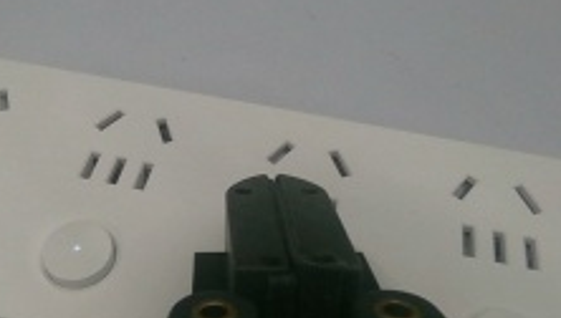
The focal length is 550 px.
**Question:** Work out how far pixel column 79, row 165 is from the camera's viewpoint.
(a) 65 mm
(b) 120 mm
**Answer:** (b) 120 mm

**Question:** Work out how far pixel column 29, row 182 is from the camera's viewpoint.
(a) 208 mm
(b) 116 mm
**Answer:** (b) 116 mm

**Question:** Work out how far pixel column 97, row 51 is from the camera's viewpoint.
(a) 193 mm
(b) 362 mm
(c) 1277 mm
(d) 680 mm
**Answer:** (a) 193 mm

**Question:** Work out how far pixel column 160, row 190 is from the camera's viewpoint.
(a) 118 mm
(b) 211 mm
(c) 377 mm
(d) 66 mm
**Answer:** (a) 118 mm

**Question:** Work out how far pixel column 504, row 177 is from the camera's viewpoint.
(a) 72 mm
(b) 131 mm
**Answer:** (b) 131 mm

